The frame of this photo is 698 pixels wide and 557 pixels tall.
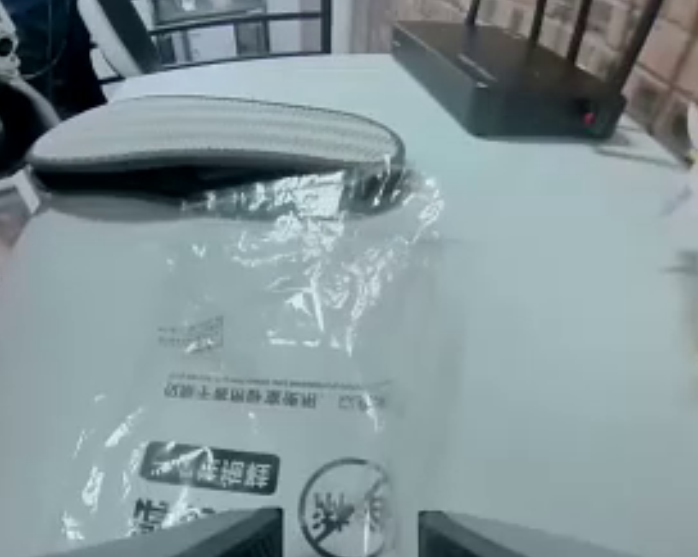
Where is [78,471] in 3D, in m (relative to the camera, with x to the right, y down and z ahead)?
(-0.113, 0.077, 0.128)

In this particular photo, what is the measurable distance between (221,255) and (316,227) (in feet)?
0.19

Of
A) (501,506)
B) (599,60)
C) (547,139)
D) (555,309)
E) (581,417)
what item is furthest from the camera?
(599,60)

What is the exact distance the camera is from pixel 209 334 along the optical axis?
177 mm

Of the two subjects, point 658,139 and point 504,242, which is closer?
point 504,242

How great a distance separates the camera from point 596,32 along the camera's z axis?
426 mm

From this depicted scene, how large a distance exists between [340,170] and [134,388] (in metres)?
0.18

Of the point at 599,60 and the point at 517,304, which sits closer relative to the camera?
the point at 517,304

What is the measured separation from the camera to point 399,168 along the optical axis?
267 mm

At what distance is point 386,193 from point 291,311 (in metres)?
0.11

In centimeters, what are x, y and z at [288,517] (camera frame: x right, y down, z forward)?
(-2.2, 8.5, 12.2)

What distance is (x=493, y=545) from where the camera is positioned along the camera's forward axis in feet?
0.26

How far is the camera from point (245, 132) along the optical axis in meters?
0.25

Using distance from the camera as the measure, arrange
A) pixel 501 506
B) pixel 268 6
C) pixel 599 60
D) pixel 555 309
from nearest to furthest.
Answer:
pixel 501 506 → pixel 555 309 → pixel 599 60 → pixel 268 6

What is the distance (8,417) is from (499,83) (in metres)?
0.40

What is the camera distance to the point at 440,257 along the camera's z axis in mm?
216

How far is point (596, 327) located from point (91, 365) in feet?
0.85

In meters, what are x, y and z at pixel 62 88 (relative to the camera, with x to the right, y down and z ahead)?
(-0.889, -0.618, 1.009)

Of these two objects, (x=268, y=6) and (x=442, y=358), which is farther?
(x=268, y=6)

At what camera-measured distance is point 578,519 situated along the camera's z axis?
0.12 m

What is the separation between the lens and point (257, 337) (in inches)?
6.95

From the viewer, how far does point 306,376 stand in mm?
163

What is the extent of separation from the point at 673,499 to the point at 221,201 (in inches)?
11.70
